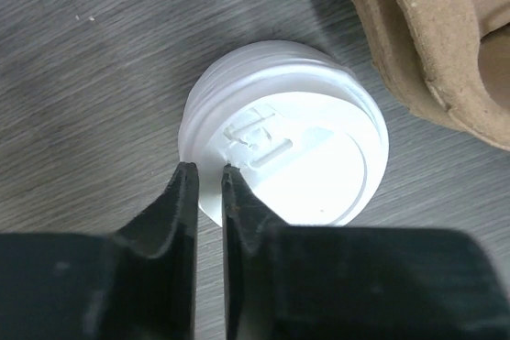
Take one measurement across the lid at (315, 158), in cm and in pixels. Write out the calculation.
True span ≈ 7.6 cm
Opposite edges: (201, 157), (386, 159)
Apparent span = √((386 − 201)² + (159 − 157)²) = 185 px
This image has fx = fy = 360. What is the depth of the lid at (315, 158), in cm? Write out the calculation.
Depth = focal length × true span ÷ apparent span = 360 × 7.6 ÷ 185 = 14.8 cm
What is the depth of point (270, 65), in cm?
14.0
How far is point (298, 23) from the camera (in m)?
0.165
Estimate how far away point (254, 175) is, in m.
0.147
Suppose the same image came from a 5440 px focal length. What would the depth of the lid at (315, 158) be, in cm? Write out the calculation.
Depth = focal length × true span ÷ apparent span = 5440 × 7.6 ÷ 185 = 223.5 cm
